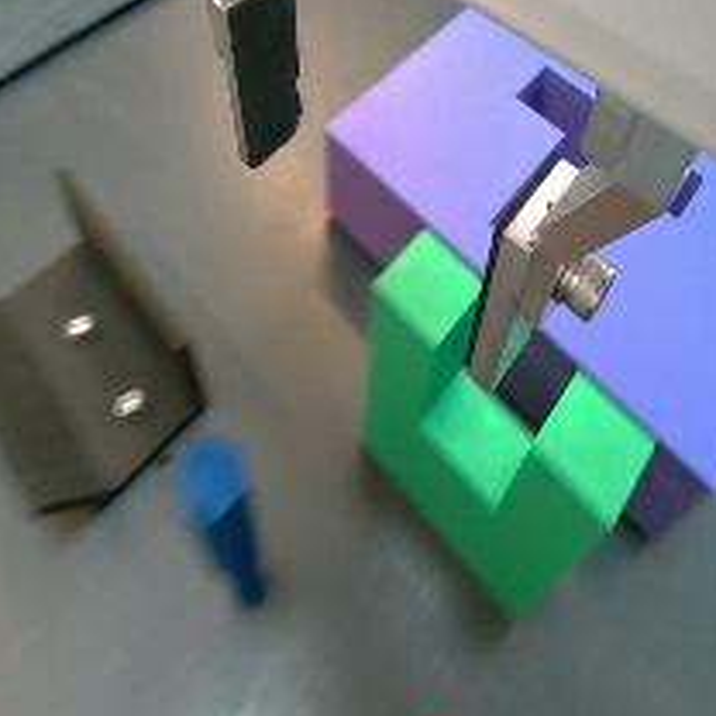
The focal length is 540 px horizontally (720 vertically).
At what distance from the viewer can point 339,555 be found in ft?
0.85

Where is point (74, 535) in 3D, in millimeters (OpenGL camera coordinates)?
(-138, -65, -256)

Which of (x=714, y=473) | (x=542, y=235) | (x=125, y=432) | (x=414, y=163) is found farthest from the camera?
(x=414, y=163)

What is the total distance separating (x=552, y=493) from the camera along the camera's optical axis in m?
0.18

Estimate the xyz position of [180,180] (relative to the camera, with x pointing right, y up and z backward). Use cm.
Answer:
(-11.8, 8.9, -35.2)

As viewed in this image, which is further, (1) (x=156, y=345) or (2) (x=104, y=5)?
(2) (x=104, y=5)

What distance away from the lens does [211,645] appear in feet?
0.79

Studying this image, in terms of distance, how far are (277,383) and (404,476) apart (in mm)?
80

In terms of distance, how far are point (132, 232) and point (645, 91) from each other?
32.5cm

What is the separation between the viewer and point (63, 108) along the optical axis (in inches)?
14.84

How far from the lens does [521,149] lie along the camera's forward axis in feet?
0.99

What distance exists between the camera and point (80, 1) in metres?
0.40

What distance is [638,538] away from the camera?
270 mm

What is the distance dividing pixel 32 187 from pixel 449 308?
0.977 feet

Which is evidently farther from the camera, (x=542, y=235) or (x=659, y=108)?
(x=542, y=235)

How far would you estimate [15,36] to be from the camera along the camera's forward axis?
38.2 centimetres

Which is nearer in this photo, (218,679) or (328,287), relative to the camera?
(218,679)

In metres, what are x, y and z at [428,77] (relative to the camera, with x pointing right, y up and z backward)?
(0.042, 0.127, -0.322)

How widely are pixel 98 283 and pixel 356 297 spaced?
0.15 m

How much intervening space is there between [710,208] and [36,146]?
0.42 metres

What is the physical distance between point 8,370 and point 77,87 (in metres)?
0.20

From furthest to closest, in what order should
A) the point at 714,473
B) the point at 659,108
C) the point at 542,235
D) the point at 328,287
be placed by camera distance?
the point at 328,287 → the point at 714,473 → the point at 542,235 → the point at 659,108

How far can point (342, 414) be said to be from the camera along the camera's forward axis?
289mm
